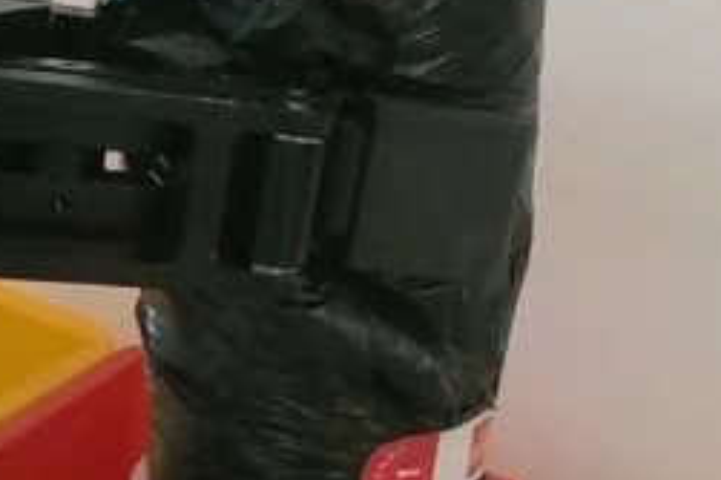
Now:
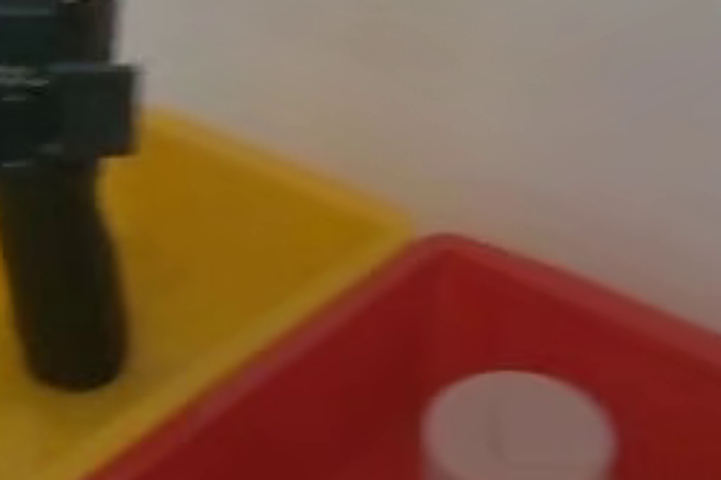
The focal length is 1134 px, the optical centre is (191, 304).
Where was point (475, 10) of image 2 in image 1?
hidden
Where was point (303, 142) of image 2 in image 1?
hidden
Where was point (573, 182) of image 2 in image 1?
hidden
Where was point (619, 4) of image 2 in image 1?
hidden
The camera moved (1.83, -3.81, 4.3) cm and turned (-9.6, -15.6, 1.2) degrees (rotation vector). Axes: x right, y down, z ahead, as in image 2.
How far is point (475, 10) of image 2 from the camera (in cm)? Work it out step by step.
Same point in image 1: hidden, so can't triangulate
Depth: about 43.9 cm
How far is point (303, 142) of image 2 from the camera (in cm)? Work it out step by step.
Same point in image 1: hidden, so can't triangulate
Depth: about 53.0 cm
